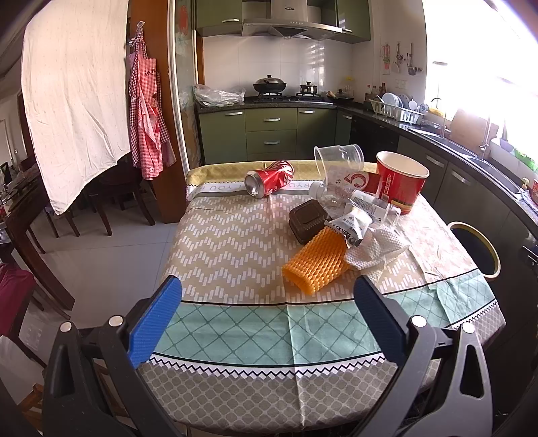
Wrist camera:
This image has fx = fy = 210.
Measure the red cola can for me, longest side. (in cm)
11.5 centimetres.
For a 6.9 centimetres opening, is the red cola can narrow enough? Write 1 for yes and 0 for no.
1
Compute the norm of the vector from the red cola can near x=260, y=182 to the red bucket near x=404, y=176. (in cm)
28.7 centimetres.
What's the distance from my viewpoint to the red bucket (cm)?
32.7 centimetres.
